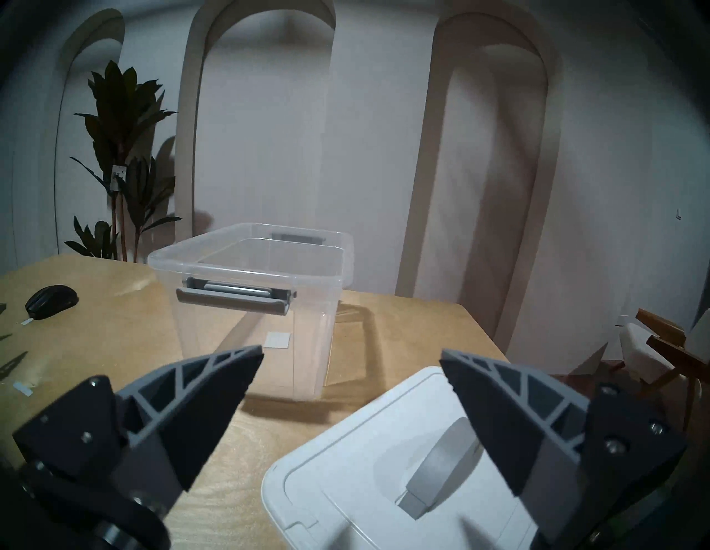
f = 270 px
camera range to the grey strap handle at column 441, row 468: 19.1cm
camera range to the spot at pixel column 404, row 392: 32.2cm
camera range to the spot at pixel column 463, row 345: 48.1cm
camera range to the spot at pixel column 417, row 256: 171.3cm
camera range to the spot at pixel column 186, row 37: 116.8cm
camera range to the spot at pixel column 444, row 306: 64.7cm
